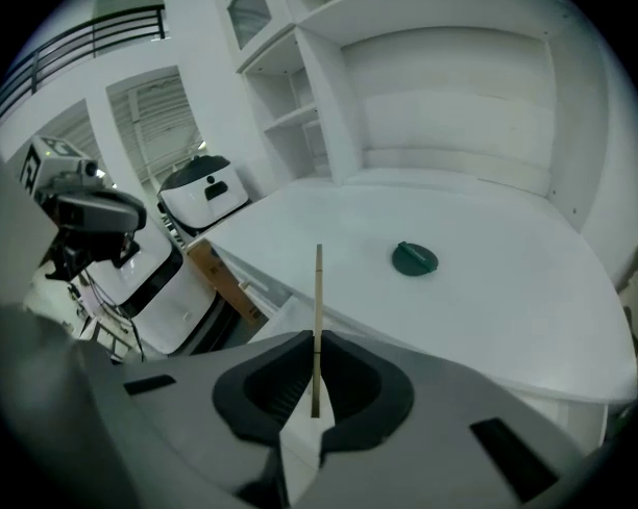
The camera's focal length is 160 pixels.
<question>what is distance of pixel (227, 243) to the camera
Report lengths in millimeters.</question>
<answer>345 mm.</answer>
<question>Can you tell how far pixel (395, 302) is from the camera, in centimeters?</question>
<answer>14.8 cm.</answer>
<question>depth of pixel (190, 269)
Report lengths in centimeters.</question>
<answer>79.5 cm.</answer>
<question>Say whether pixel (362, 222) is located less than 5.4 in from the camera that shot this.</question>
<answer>No.</answer>
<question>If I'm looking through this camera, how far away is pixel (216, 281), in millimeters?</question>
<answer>751 mm.</answer>
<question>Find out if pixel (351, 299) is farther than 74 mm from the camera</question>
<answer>Yes.</answer>
